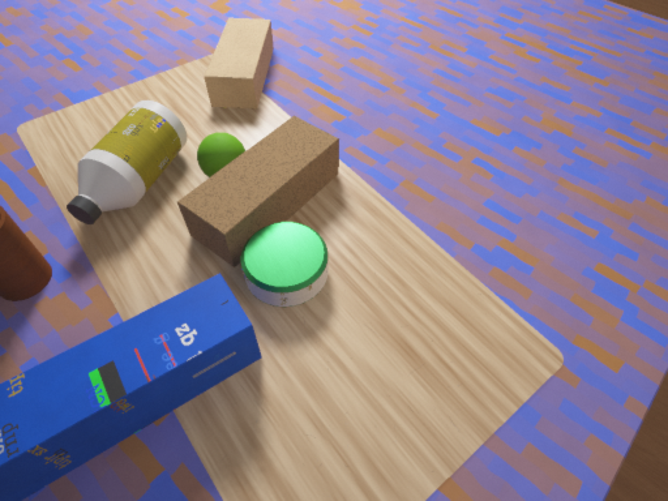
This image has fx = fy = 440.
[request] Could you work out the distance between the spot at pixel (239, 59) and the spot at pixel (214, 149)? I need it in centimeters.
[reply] 19.2 centimeters
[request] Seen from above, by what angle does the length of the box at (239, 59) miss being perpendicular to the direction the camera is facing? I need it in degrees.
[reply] 86 degrees
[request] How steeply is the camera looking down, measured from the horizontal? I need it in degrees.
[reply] 53 degrees
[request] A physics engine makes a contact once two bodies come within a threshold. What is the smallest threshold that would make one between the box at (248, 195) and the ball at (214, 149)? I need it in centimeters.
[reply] 1.0 centimeters
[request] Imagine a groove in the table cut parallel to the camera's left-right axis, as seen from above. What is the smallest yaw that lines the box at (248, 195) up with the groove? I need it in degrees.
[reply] 52 degrees
